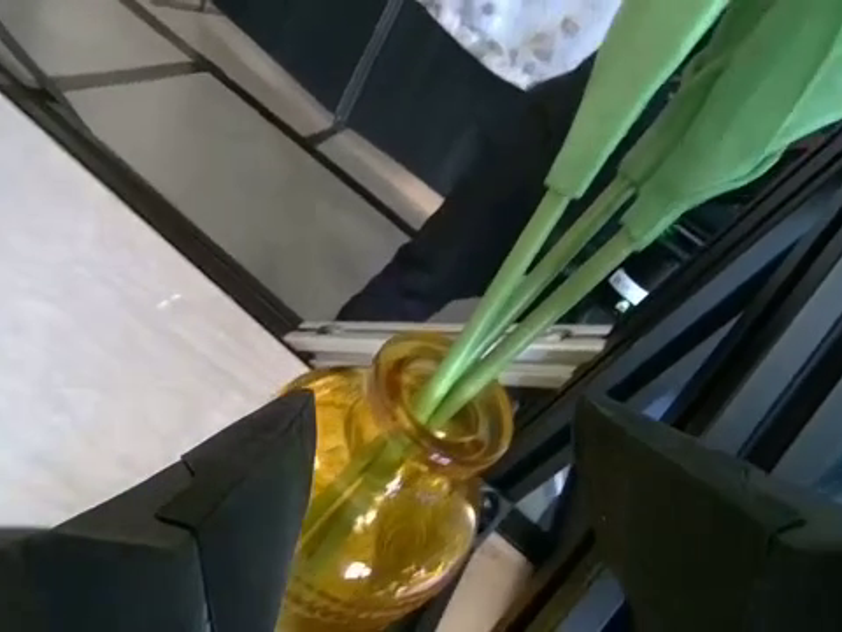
How far is the amber vase @ [399, 466] from the end of the gripper fingers, in mm? Just the number.
Answer:
16
